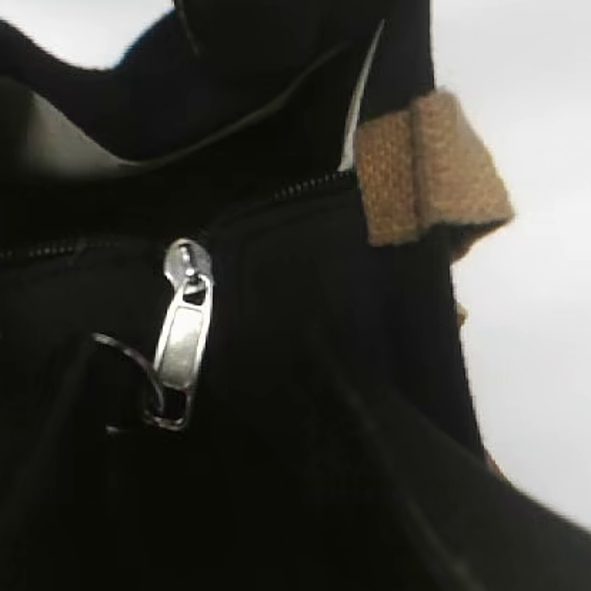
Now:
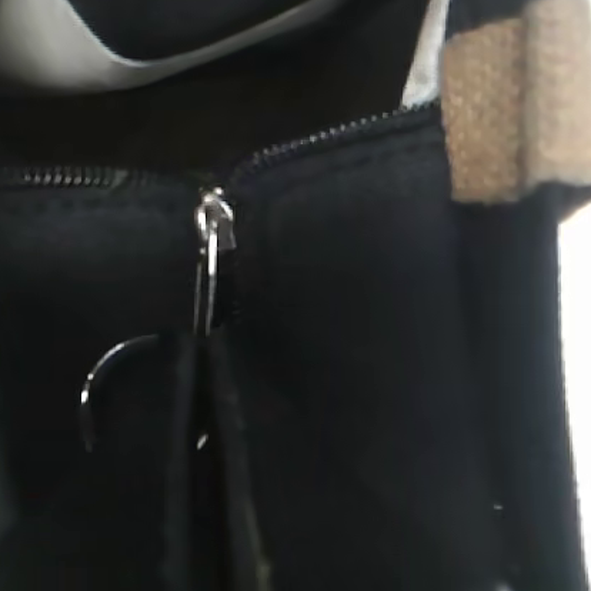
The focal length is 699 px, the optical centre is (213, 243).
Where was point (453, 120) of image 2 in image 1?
[366, 183]
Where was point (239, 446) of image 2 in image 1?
on the gripper
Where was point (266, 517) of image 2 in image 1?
on the gripper
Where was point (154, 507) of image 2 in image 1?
on the gripper
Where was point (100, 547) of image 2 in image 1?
on the gripper
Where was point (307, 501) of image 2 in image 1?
on the gripper
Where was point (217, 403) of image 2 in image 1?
on the gripper
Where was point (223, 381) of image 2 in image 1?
on the gripper
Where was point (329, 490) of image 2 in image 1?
on the gripper
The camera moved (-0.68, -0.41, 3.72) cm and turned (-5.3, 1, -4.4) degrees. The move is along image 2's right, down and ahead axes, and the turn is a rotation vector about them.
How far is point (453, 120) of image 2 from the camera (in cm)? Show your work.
Match in image 1: (366, 183)
Lens distortion: small
Corrected for the turn = (366, 183) rotated by (5.3, -1, 4.4) degrees = (362, 129)
Shift in x = 362 − 453 = -91 px
Pixels from centre = 362 − 213 = 149 px
Depth = (focal length × move right − pixels from centre × move ahead) / shift = (699 × (-0.68) − 149 × 3.72) / (-91) = (-475.32 − 554.28) / (-91) = -1029.6 / (-91) = 11.3 cm
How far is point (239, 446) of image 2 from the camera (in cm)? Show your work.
Match in image 1: it moves with the camera, so can't triangulate
Estimated depth ≈ 8.3 cm
